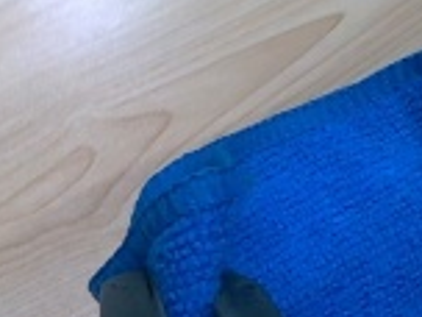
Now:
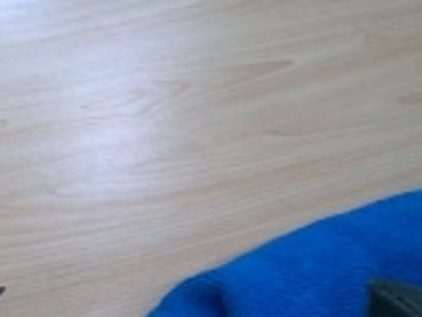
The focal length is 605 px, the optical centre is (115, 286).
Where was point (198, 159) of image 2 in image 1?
hidden
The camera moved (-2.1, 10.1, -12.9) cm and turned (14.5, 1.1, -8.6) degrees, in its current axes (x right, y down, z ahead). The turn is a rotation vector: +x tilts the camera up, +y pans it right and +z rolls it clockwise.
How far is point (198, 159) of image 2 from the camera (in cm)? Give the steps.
In image 1: hidden, so can't triangulate
Estimated depth: about 26.7 cm
